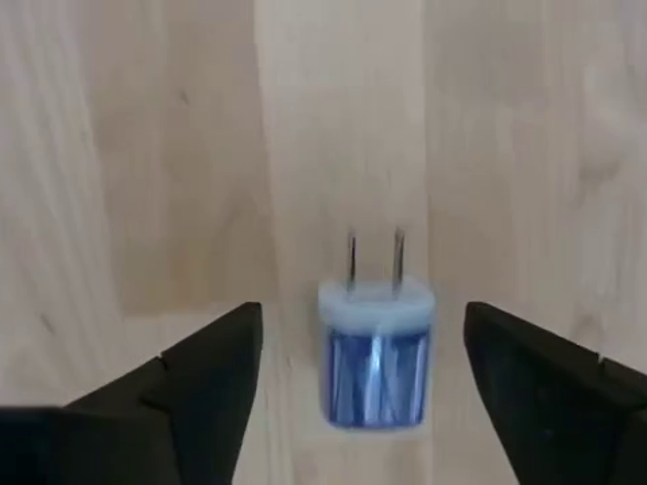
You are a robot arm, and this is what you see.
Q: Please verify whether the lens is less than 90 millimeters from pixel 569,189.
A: No.
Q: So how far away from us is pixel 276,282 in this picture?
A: Approximately 13.1 centimeters.
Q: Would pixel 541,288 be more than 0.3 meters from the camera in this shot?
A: No.
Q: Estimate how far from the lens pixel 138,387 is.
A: Approximately 6.3 centimeters.
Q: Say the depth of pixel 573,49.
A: Approximately 12.3 centimeters.
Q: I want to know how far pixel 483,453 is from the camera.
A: Approximately 14.7 centimeters.
